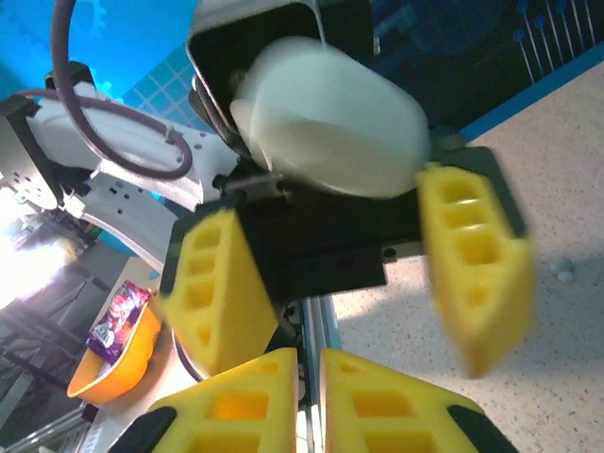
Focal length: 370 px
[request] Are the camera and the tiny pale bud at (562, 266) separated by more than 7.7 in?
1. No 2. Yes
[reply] 2
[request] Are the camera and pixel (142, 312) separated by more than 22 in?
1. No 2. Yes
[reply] 2
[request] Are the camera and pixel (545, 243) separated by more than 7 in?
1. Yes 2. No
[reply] 1
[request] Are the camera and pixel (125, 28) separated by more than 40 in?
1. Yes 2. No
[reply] 2
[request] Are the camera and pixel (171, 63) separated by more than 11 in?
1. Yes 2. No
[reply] 1
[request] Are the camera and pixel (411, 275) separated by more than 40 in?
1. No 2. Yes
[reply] 1
